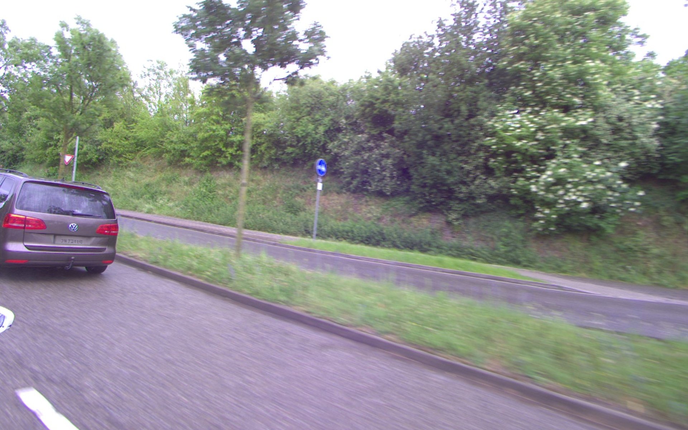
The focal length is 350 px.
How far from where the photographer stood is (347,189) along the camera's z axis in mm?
17879

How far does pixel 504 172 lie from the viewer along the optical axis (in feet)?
45.9

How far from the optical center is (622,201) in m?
12.0

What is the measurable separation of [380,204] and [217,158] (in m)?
12.7

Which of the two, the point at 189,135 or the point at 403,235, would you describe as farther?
the point at 189,135

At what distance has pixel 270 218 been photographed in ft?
58.3

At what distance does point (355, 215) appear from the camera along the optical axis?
16.9m

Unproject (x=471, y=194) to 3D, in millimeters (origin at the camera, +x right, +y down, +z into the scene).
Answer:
(5171, -1203, 14489)

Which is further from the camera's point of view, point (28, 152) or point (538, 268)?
point (28, 152)

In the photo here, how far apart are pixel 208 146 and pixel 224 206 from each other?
13.2 ft

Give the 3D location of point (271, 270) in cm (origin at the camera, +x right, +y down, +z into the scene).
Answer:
(-150, 90, 715)

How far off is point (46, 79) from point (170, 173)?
1459cm

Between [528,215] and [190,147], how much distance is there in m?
21.3

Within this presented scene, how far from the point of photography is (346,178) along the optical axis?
1706 centimetres

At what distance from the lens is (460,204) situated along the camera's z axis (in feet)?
48.7

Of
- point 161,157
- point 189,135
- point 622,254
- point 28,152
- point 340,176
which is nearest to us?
point 622,254

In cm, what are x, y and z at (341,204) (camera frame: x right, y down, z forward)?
(-22, -94, 1754)

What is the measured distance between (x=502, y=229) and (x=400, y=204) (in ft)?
14.4

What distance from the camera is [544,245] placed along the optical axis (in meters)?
13.2

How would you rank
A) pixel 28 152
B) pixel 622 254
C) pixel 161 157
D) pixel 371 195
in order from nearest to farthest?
pixel 622 254, pixel 371 195, pixel 161 157, pixel 28 152

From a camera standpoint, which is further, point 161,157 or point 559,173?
point 161,157

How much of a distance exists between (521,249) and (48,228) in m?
13.3

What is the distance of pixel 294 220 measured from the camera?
17263mm
